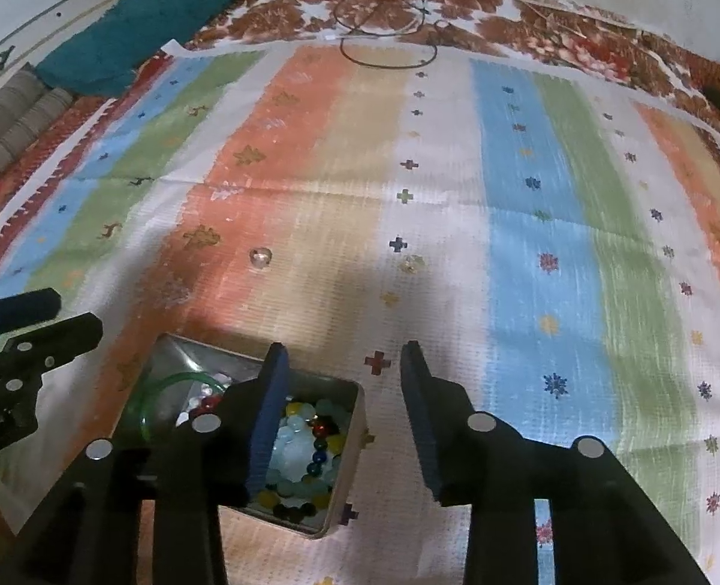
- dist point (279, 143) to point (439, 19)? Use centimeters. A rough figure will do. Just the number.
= 53
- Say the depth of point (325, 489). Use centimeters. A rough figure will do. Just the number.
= 22
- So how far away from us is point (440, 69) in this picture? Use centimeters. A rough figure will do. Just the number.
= 51
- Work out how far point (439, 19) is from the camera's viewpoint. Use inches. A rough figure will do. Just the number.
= 24
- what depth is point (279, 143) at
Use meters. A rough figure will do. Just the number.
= 0.41
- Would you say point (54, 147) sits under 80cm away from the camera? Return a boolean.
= True
